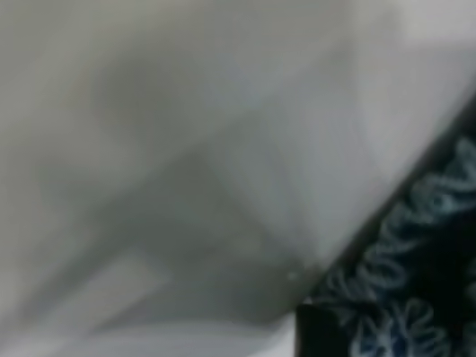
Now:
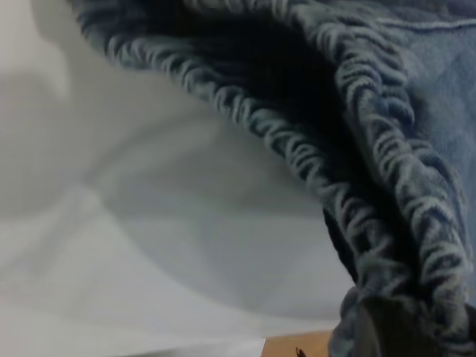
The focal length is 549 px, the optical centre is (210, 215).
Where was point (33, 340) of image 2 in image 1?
out of view
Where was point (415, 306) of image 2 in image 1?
on the gripper
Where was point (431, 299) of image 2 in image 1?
on the gripper
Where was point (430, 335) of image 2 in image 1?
on the gripper
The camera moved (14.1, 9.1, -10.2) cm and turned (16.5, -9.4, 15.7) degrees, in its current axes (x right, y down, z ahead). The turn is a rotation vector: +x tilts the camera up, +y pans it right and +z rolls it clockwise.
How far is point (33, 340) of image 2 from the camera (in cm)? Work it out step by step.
In image 1: out of view, so can't triangulate
Estimated depth ≈ 29.9 cm
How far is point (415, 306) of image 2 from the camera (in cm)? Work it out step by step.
In image 1: it moves with the camera, so can't triangulate
Estimated depth ≈ 11.7 cm
